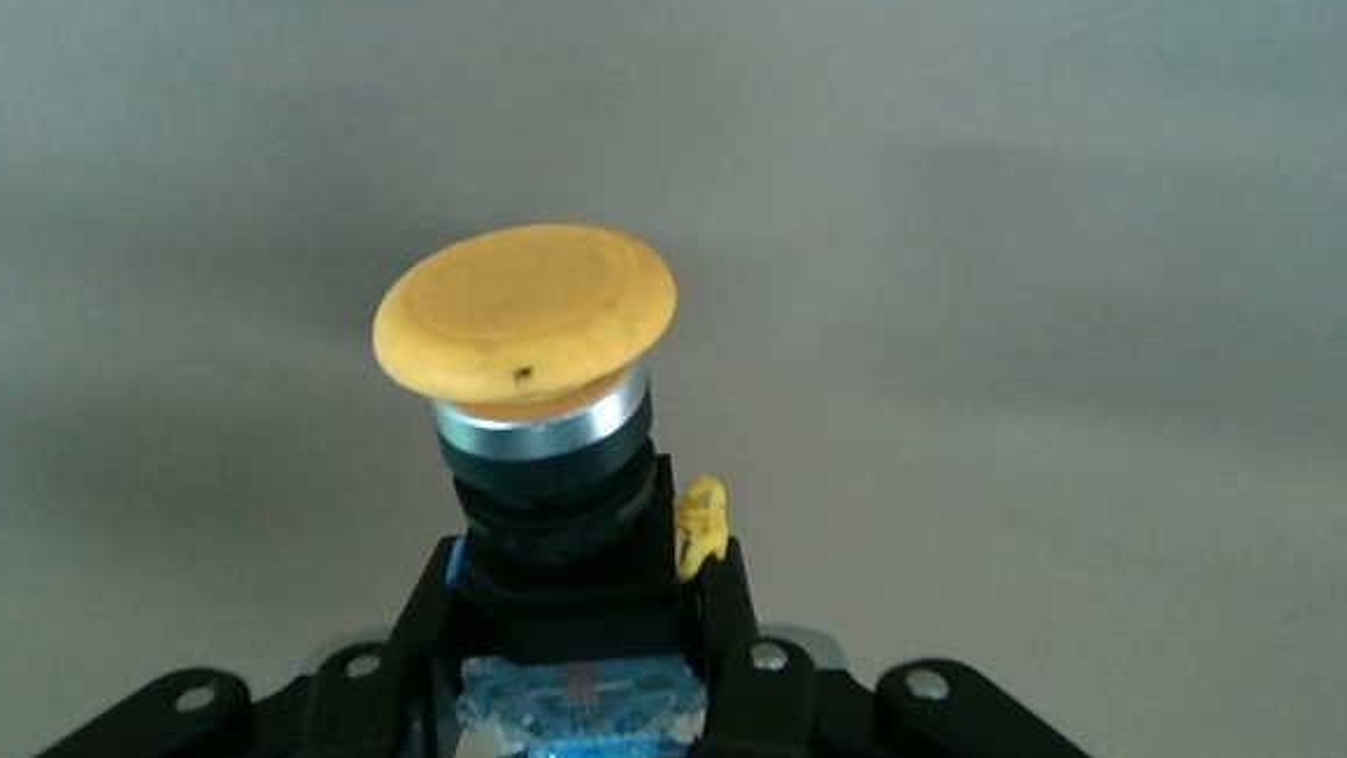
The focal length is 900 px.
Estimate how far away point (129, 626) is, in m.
0.378
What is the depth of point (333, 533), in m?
0.345
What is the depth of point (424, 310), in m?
0.118
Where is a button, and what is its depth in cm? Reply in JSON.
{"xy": [531, 391], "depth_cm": 10.8}
